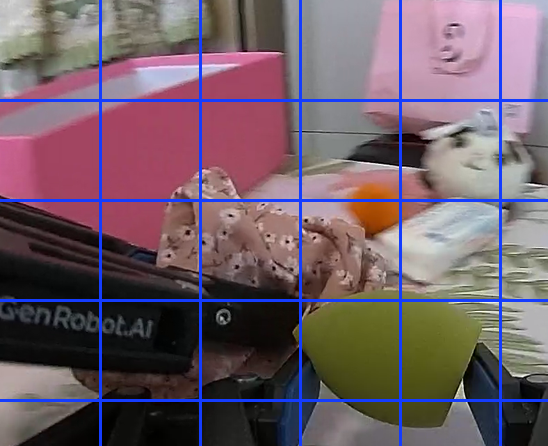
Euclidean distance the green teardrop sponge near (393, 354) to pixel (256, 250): 5.8 centimetres.
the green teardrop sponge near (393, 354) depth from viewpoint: 12.5 centimetres.
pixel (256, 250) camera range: 16.4 centimetres.
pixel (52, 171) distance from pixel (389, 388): 22.5 centimetres.
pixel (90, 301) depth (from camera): 9.1 centimetres.
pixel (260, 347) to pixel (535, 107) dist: 98.1 centimetres.
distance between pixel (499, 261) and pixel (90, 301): 27.2 centimetres.
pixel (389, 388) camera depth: 12.4 centimetres.
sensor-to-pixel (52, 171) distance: 27.2 centimetres.
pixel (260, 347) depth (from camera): 15.3 centimetres.
